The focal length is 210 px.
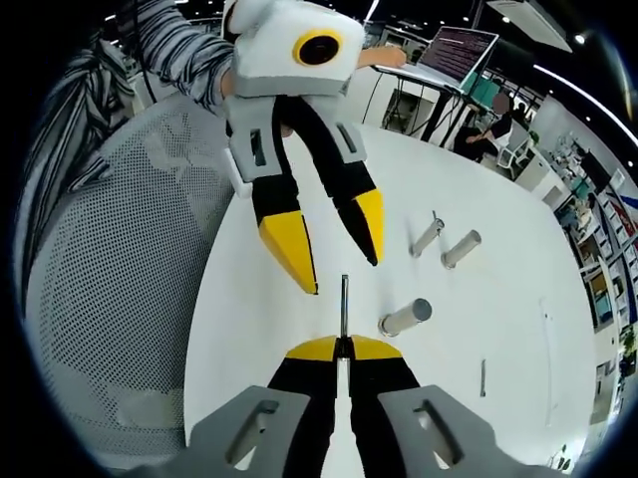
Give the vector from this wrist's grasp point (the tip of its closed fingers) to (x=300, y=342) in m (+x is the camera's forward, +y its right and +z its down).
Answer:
(0.052, -0.032, 0.029)

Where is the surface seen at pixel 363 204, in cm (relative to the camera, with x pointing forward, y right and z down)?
(12.7, 2.0, -2.4)

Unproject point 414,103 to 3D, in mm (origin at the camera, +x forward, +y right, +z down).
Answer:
(1864, 933, -1589)

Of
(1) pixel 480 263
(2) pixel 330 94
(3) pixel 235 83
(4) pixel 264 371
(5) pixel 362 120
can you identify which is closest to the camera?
(3) pixel 235 83

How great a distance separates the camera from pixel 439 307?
0.221m

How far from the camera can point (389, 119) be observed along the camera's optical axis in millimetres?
2084

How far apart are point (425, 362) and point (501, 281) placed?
0.690 feet

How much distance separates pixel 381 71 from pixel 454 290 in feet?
1.612

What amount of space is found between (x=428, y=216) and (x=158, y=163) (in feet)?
1.235

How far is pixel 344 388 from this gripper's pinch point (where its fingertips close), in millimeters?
78

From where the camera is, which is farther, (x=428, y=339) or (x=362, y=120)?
(x=362, y=120)

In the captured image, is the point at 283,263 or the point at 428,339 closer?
the point at 283,263

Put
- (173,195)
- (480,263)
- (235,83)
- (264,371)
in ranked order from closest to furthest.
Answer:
(235,83) < (264,371) < (173,195) < (480,263)

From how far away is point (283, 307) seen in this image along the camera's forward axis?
19.4 centimetres

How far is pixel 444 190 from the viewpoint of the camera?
0.359m

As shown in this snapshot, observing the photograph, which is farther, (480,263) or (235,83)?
(480,263)

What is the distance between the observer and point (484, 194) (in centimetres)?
40.1

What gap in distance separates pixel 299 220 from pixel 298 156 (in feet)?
0.863

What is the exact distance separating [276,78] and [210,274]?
192 millimetres

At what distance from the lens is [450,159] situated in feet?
1.482

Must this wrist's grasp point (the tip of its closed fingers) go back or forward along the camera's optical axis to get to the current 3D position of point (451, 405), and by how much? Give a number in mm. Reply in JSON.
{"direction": "back", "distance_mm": 83}

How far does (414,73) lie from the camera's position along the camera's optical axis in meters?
0.363

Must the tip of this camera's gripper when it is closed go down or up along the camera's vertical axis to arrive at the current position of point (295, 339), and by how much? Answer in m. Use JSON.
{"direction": "down", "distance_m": 0.026}

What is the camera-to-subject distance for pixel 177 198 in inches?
7.88

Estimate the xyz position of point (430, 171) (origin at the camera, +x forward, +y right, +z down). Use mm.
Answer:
(386, 204, -149)

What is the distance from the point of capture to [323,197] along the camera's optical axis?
0.935 ft

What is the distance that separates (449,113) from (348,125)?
2010 millimetres
